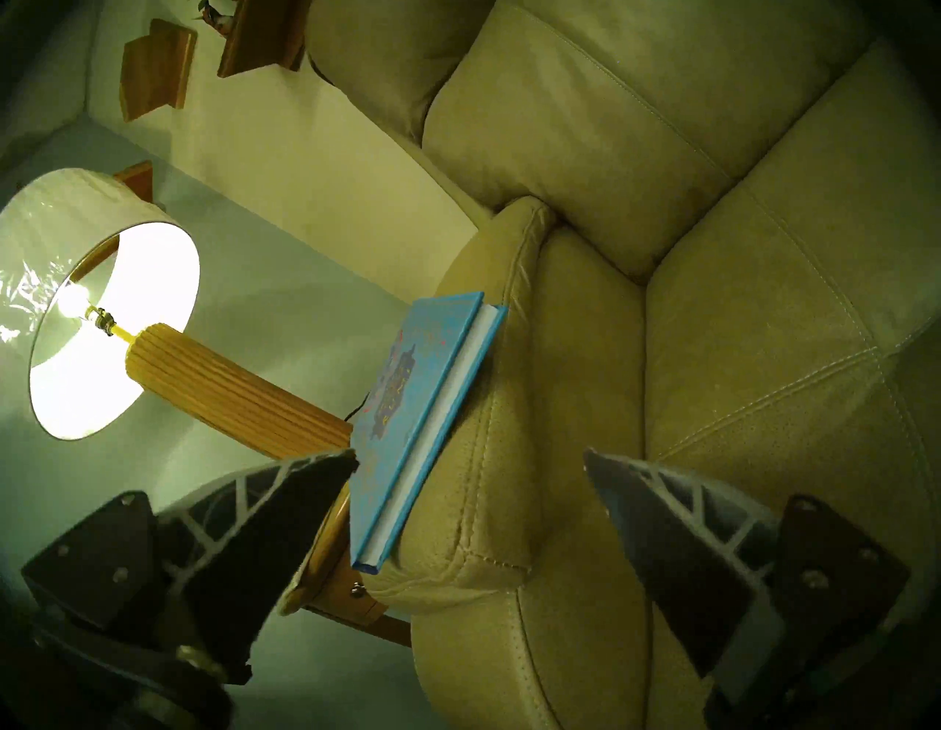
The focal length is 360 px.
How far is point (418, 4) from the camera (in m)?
0.38
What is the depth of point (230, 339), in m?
1.02
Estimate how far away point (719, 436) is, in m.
0.20
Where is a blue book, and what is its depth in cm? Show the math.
Location: (446, 335)
Opposite edges: (350, 534), (466, 294)
Size in pixels = √((466 − 350)² + (534 − 294)²) = 267 px
Physical size ≈ 15.5 cm
Depth = focal length × physical size / size in pixels = 360 × 15.5 / 267 = 20.9 cm
